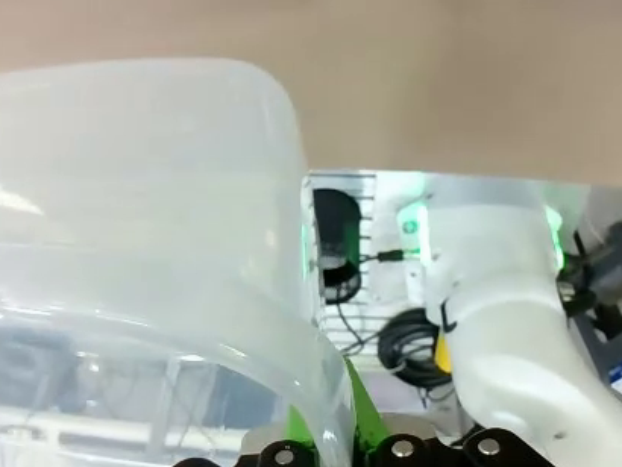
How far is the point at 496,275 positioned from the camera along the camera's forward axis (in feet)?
1.495

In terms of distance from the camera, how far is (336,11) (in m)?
0.315

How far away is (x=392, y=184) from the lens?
57.3 cm

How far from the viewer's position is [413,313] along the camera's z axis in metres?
0.717

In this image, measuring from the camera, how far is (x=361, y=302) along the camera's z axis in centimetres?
72.0

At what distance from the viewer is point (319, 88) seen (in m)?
0.353

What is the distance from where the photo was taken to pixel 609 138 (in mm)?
360

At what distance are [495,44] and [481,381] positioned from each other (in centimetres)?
25.2

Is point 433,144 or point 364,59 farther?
point 433,144

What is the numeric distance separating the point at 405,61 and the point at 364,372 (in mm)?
577

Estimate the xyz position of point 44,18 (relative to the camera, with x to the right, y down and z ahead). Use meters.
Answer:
(-0.176, -0.145, 0.319)

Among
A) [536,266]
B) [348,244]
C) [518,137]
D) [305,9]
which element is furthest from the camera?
[348,244]

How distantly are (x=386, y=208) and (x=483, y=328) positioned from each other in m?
0.196

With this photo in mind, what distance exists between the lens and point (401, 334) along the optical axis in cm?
74.2

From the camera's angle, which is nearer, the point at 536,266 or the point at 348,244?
the point at 536,266

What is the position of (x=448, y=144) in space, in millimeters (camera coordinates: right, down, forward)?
(96, -63, 377)

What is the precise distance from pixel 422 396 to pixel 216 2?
2.254 feet

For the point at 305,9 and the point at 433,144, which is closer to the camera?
the point at 305,9

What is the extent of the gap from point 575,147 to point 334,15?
197 mm

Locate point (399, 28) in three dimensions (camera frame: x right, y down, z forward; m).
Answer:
(0.054, -0.126, 0.320)

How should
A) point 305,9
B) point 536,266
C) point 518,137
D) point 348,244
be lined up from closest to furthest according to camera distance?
point 305,9, point 518,137, point 536,266, point 348,244

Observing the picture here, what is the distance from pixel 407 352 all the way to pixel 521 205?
0.322m

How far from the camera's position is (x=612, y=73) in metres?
0.324
